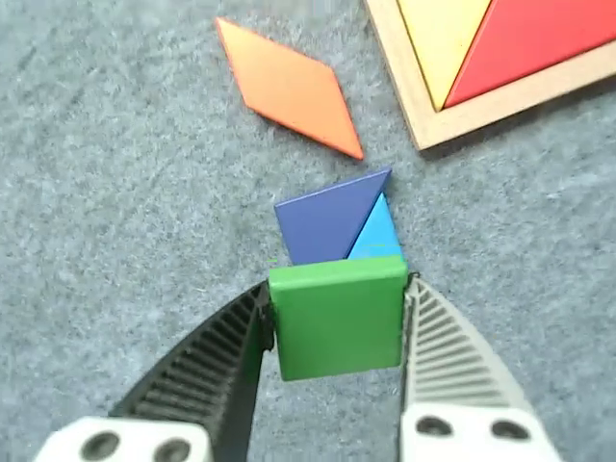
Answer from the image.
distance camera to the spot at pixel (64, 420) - 204 mm.
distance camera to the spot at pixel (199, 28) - 173 mm.
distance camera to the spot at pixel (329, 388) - 185 mm.
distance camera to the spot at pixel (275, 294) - 121 mm.
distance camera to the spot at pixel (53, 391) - 203 mm.
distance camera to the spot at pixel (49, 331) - 200 mm.
